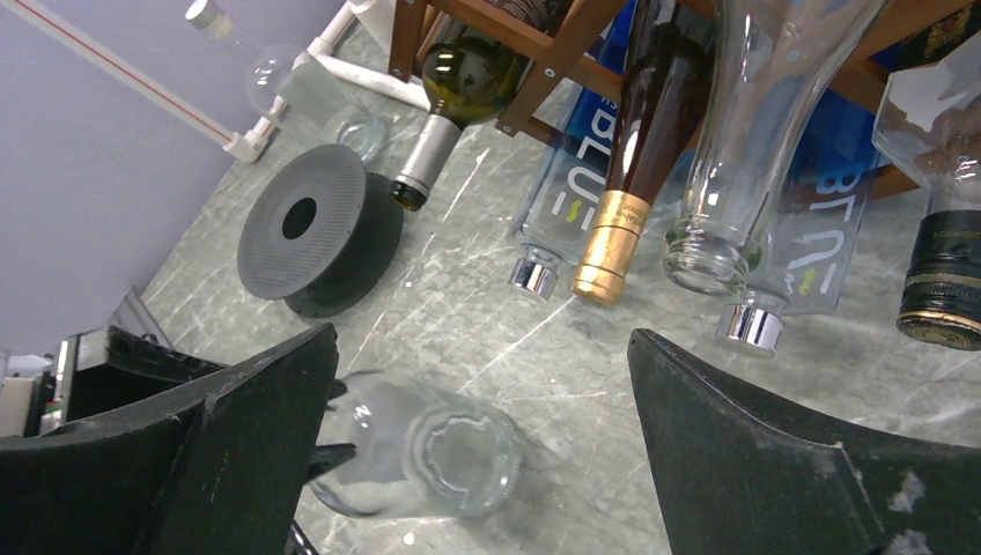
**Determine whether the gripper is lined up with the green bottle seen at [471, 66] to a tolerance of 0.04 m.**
No.

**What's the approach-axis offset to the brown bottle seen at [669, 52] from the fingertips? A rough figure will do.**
~0.21 m.

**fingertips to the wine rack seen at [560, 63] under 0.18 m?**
No.

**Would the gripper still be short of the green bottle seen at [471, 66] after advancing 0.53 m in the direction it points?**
No.

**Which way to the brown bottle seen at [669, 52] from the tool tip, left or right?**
Right.

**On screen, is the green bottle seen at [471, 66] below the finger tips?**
No.

